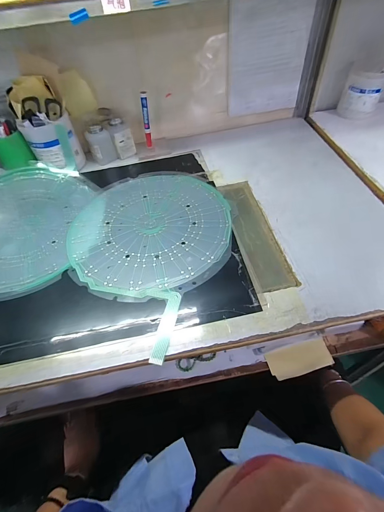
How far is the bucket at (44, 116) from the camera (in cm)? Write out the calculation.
Endpoints: (19, 77), (64, 168)
Actual size ≈ 24.6 cm
Size in the image = √((64 − 19)² + (168 − 77)²) = 102 px
Focal length ≈ 270 px
Depth = focal length × actual size / size in the image = 270 × 24.6 / 102 = 65.1 cm
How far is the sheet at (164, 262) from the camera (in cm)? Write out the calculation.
Endpoints: (181, 173), (154, 364)
Actual size ≈ 40.4 cm
Size in the image = √((181 − 154)² + (364 − 173)²) = 193 px
Depth = focal length × actual size / size in the image = 270 × 40.4 / 193 = 56.5 cm
